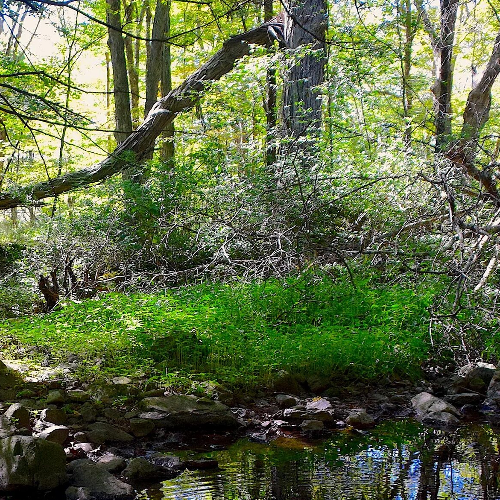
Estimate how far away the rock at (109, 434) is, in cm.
593.8
